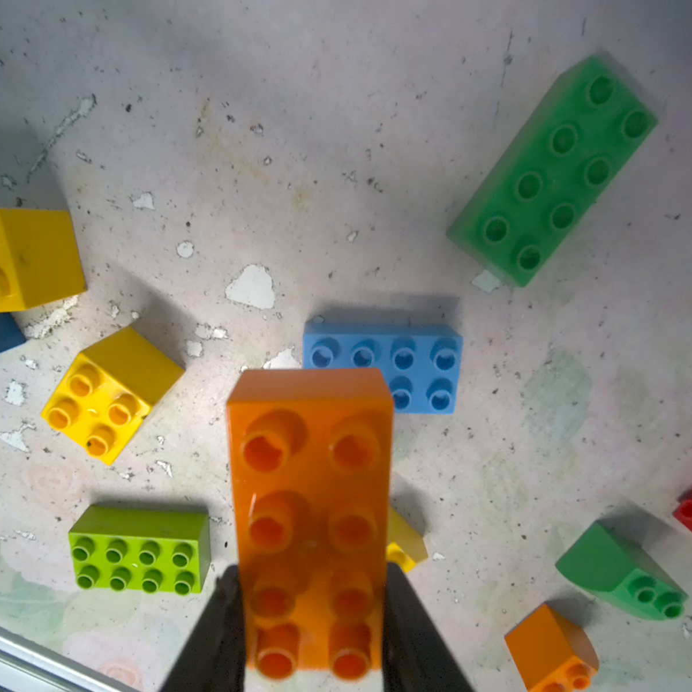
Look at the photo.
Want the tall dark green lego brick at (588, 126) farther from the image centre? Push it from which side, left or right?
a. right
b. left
b
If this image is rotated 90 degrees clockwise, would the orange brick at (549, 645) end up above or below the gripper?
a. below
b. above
a
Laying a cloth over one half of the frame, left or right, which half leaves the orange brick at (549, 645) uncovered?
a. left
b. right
a
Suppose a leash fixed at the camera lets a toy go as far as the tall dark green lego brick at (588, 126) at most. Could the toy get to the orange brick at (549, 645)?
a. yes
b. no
b
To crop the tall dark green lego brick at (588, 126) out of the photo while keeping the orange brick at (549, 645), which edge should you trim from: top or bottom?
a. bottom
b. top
b
